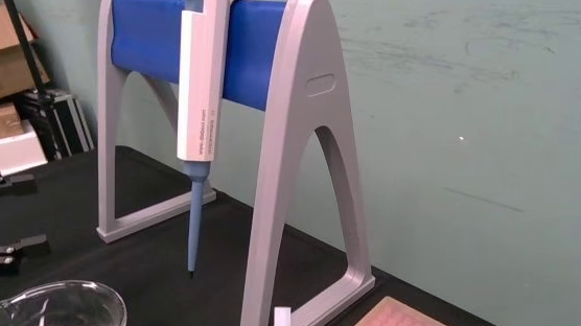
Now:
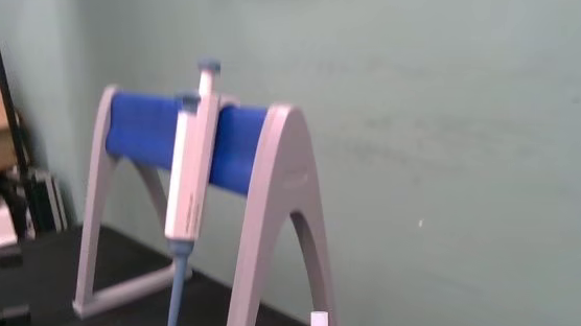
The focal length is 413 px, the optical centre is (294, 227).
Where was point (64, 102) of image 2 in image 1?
[75, 14]
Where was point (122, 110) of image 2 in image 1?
[124, 14]
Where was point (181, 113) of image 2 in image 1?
[185, 11]
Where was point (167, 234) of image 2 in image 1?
[180, 156]
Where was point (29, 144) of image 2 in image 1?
[47, 62]
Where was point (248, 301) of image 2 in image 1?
[270, 228]
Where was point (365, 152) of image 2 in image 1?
[401, 57]
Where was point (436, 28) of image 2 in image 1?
out of view
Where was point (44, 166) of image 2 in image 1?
[64, 86]
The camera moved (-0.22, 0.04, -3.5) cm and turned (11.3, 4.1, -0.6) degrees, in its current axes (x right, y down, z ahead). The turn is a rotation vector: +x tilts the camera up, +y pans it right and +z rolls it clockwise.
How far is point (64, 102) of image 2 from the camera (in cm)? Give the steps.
Same point in image 1: (75, 14)
Lens distortion: small
Without the rotation = (75, 14) rotated by (-11.3, -4.1, 0.6) degrees = (57, 100)
Shift in x = 57 − 64 = -7 px, too small to triangulate
Depth ≈ 137.2 cm
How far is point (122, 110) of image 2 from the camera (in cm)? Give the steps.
Same point in image 1: (124, 14)
Lens distortion: small
Without the rotation = (124, 14) rotated by (-11.3, -4.1, 0.6) degrees = (105, 102)
Shift in x = 105 − 122 = -17 px
Pixels from centre = 105 − 294 = -189 px
Depth = (focal length × move right − pixels from centre × move ahead) ÷ shift = (413 × (-0.22) − (-189) × (-3.5)) ÷ (-17) = (-90.86 − 661.5) ÷ (-17) = -752.36 ÷ (-17) = 44.3 cm
